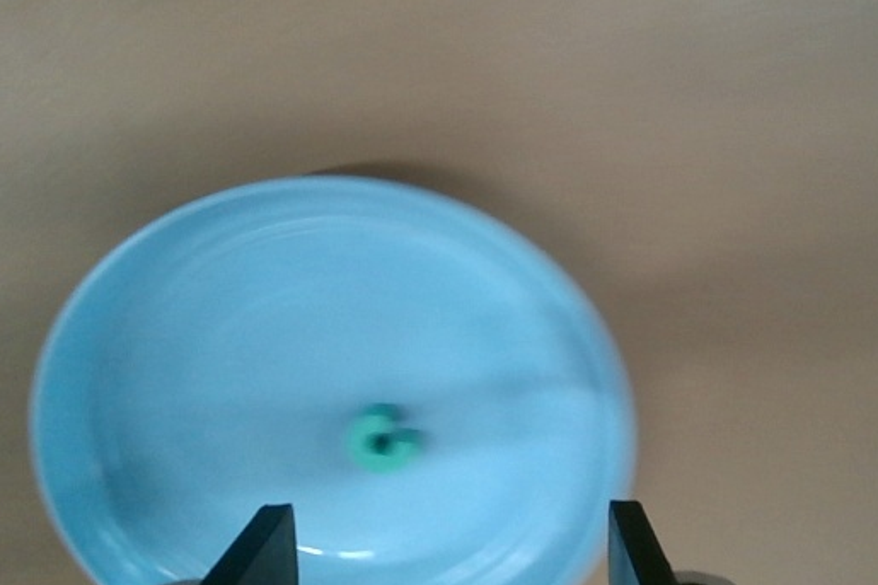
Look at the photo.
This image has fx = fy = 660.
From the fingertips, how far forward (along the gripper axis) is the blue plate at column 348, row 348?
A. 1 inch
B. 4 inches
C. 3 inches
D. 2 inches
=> C
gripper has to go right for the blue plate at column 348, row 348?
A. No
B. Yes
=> A
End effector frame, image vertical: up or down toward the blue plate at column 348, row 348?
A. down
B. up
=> B
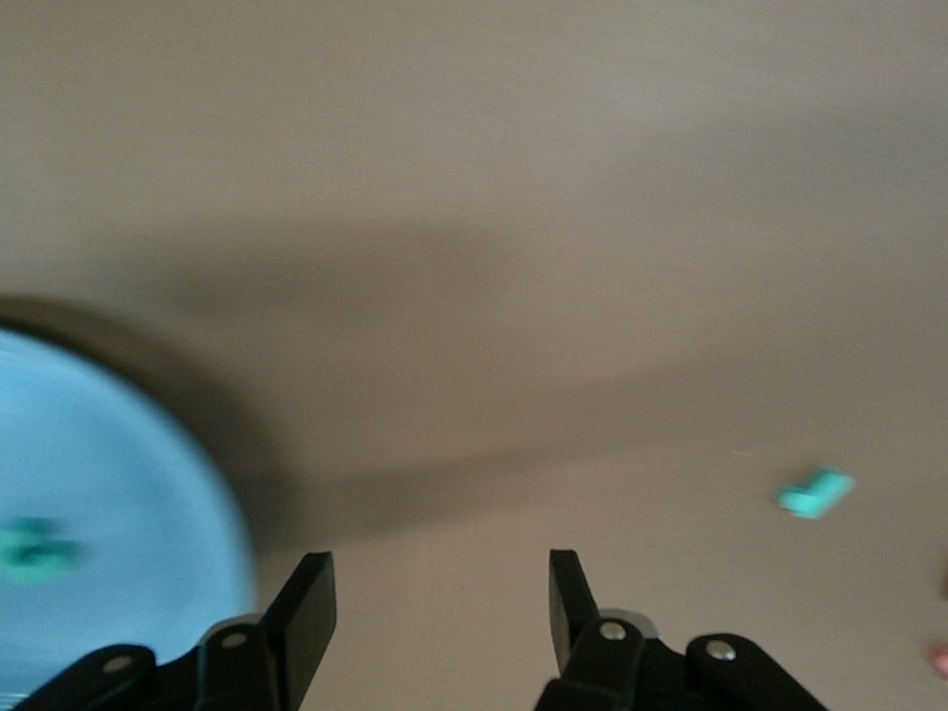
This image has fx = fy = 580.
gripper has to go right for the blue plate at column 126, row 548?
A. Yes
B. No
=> B
